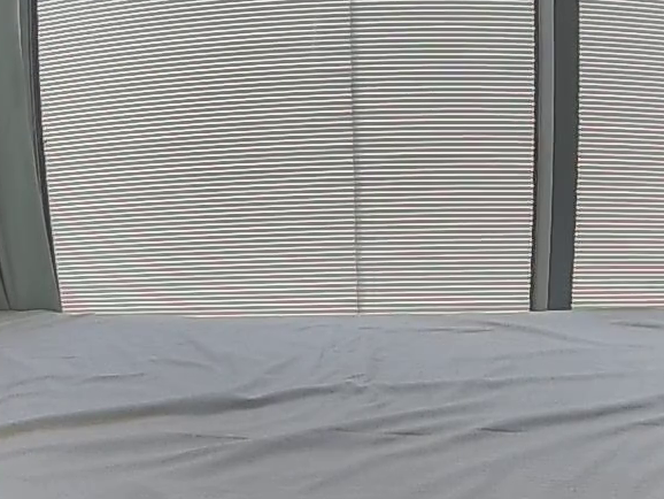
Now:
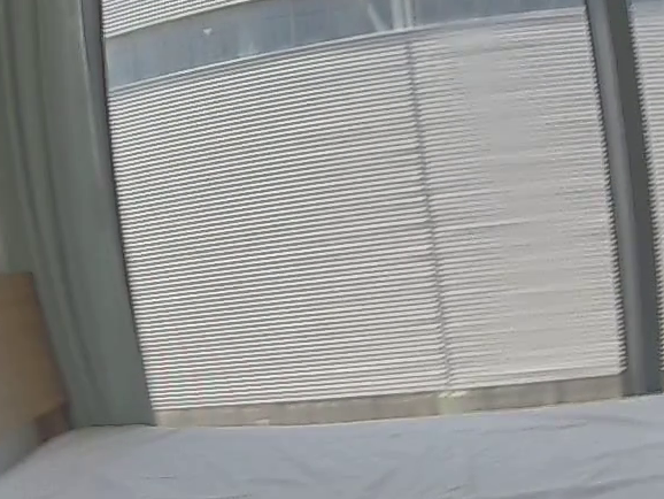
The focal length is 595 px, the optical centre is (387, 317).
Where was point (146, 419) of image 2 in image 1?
[50, 306]
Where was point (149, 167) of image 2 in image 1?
[76, 51]
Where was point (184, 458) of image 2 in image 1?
[85, 340]
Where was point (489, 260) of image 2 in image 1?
[409, 175]
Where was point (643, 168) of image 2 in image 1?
[569, 101]
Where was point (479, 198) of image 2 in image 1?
[405, 113]
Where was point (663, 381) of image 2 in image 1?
[567, 309]
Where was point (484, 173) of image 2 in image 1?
[412, 89]
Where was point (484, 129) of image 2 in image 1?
[417, 46]
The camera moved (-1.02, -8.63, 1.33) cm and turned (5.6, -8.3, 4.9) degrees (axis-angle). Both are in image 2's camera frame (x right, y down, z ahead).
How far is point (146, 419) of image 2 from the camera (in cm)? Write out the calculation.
Same point in image 1: (50, 306)
Lens distortion: too large to triangulate
Depth by eye ≈ 161.2 cm
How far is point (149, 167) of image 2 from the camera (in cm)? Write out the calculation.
Same point in image 1: (76, 51)
Lens distortion: too large to triangulate
Depth by eye ≈ 163.7 cm
